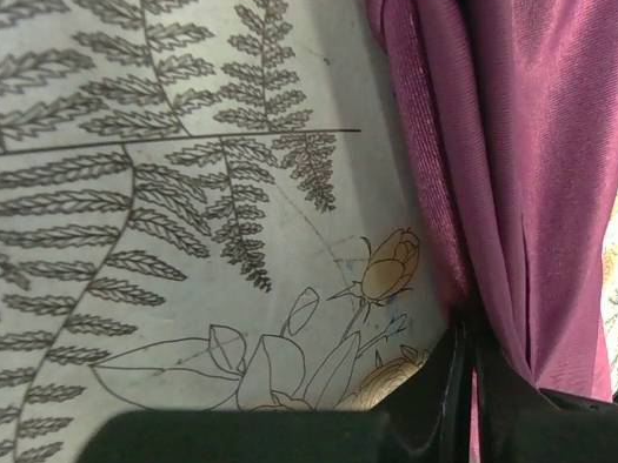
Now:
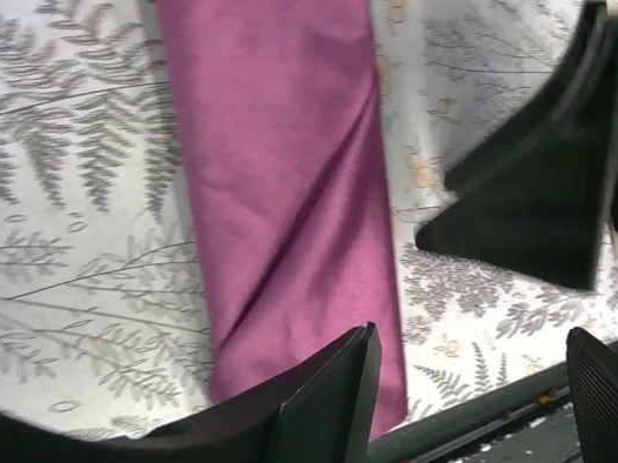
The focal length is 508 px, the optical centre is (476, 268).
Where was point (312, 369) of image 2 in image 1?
on the gripper
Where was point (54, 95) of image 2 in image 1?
out of view
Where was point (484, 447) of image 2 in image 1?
out of view
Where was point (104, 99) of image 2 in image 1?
out of view
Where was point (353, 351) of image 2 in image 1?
on the gripper
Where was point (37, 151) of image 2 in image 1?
out of view
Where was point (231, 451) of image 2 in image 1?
on the gripper
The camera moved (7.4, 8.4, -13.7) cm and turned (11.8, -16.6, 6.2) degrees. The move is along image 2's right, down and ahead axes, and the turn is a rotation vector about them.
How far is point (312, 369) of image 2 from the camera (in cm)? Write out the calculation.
Match in image 1: it moves with the camera, so can't triangulate
Estimated depth ≈ 10.6 cm
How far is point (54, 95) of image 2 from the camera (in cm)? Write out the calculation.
Match in image 1: out of view, so can't triangulate
Estimated depth ≈ 17.8 cm
